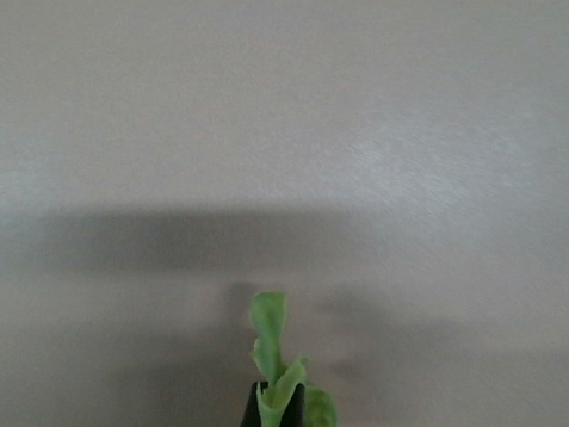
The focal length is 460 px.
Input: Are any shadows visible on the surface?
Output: Yes, there are.
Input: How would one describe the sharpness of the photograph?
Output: The photograph is somewhat soft and grainy.
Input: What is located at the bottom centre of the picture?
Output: It is a green, leafy piece of plant-like material.
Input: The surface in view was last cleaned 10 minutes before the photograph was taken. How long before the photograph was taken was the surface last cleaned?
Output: The surface was last cleaned 10 minutes before the photograph was taken.
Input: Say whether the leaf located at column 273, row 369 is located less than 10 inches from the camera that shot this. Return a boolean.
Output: true
